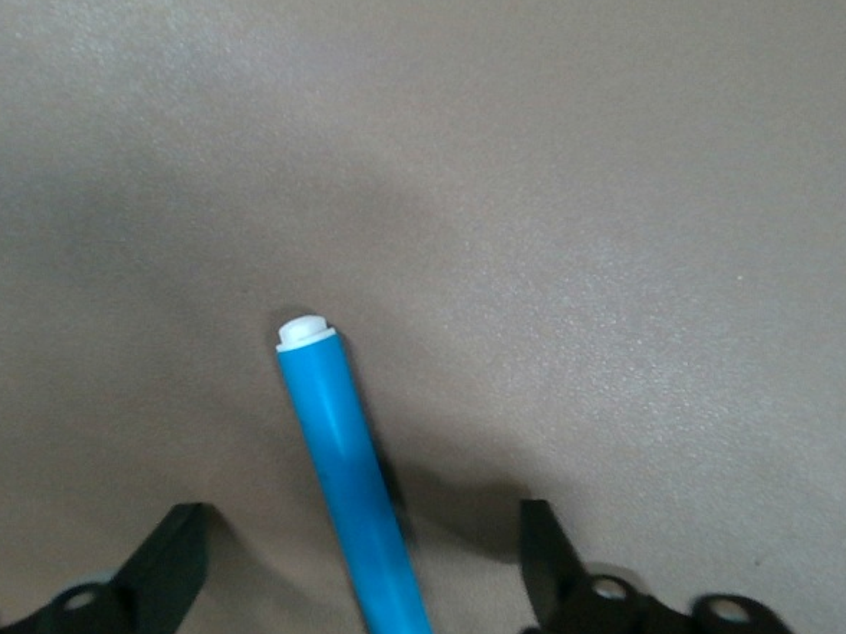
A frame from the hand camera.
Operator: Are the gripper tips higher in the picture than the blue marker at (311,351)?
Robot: No
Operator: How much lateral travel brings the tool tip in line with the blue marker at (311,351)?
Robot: Left: 1.0 cm
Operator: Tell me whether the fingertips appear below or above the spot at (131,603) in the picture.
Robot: Above
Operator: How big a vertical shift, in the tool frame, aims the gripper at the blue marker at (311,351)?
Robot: Up: 5.4 cm
